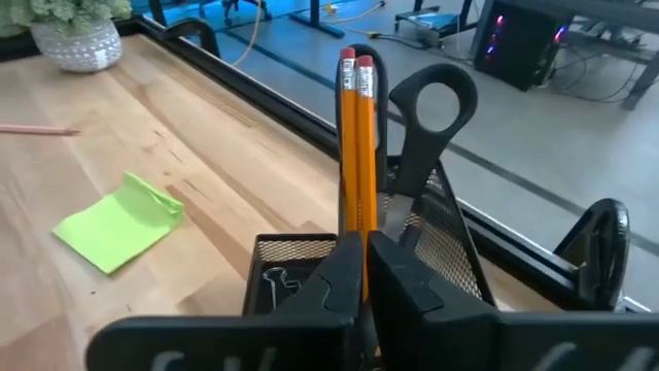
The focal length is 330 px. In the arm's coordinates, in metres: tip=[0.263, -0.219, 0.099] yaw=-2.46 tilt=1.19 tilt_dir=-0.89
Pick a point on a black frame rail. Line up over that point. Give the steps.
Black frame rail: pixel (535, 258)
Where the gripper would land: (367, 242)
Offset right in the image ≈ 0.134 m
Offset up in the image ≈ 0.073 m, ignoring height (the point only appears below the landing spot because of the viewpoint)
Image right, in the arm's axes = (cos(yaw), sin(yaw)) = (cos(-2.46), sin(-2.46)) = (-0.777, -0.630)
Image up, in the arm's axes = (-sin(yaw), cos(yaw)) = (0.630, -0.777)
Move = offset right × image right + offset up × image up = 0.134 × (-0.777, -0.630) + 0.073 × (0.630, -0.777) = (-0.058, -0.141) m
New position = tip + move = (0.263, -0.219) + (-0.058, -0.141) = (0.205, -0.360) m
Length of the move = √((-0.058)² + (-0.141)²) = 0.152 m
Lined up to begin with (within 0.02 m)? 0.152 ≥ 0.02, so no
